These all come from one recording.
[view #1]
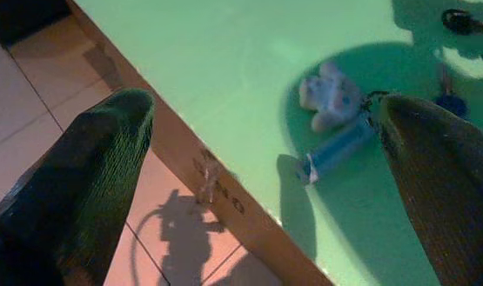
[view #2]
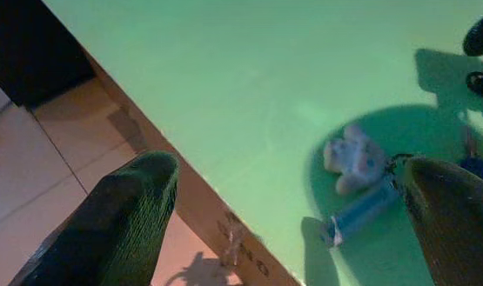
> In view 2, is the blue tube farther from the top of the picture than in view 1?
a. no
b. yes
b
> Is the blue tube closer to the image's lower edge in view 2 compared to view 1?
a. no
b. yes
b
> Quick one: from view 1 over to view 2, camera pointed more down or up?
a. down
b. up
b
